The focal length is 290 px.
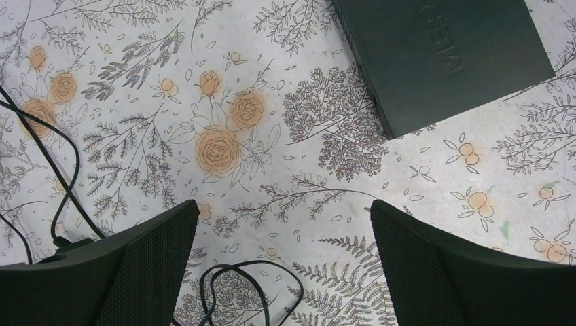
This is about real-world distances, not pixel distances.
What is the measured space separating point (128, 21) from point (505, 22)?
284mm

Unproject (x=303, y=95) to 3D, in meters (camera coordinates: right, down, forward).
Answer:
(0.011, -0.054, 0.225)

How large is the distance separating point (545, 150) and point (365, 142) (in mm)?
119

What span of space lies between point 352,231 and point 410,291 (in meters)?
0.120

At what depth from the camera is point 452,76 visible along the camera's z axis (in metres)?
0.182

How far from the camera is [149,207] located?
25.2 cm

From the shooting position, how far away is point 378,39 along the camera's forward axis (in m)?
0.190

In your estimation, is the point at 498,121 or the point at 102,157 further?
the point at 102,157

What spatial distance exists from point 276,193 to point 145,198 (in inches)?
4.64

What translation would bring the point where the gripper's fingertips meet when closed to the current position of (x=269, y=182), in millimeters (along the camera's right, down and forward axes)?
(-14, -6, 83)

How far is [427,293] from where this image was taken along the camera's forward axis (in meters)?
0.090

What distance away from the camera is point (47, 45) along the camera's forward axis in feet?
0.871

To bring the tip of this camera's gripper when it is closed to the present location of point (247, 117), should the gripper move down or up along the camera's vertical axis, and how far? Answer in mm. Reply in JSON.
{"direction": "up", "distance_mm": 58}

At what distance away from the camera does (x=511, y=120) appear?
0.199m

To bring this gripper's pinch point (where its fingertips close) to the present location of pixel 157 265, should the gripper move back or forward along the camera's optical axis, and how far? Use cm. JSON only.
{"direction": "back", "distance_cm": 4.8}

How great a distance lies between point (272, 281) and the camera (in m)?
0.235

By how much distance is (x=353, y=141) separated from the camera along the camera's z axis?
21.9 cm

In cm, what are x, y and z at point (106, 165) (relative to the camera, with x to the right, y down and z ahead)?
(-16.3, -0.1, 25.8)

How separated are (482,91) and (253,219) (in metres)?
0.183

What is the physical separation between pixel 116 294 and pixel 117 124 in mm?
217

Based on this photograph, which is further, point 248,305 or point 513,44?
point 248,305

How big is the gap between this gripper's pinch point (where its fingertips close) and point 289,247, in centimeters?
9.4

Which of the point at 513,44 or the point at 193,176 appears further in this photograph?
the point at 193,176

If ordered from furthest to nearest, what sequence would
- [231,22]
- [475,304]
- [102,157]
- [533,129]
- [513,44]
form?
[102,157]
[231,22]
[533,129]
[513,44]
[475,304]

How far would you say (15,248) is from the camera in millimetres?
280

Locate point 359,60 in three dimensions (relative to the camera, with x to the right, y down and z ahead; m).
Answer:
(0.048, -0.072, 0.199)

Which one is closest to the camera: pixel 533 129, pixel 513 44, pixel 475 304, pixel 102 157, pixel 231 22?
pixel 475 304
